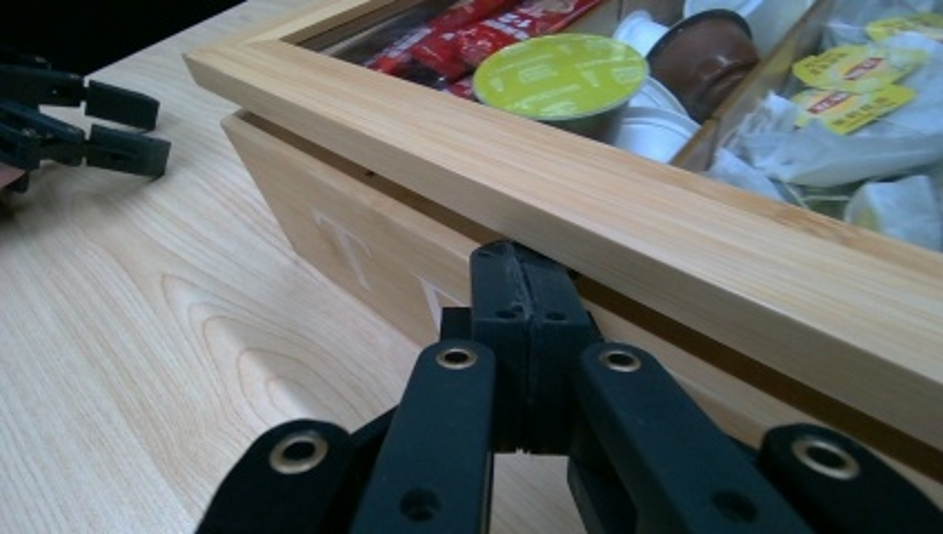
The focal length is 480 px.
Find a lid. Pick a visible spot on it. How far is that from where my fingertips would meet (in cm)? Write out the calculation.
Where the fingertips would meet: at (508, 304), depth ≈ 11.2 cm
Lid: at (561, 76), depth ≈ 14.0 cm
Ahead = object depth - fingertip depth = 14.0 - 11.2 = 2.8 cm
Right of the fingertips ≈ 1.8 cm
Down from the fingertips ≈ -6.4 cm
Straight-line distance = √(ahead² + right² + down²) = √(2.8² + 1.8² + (-6.4)²) = 7.2 cm
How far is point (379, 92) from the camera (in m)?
0.12
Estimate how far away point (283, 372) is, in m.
0.19
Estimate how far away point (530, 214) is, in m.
0.09
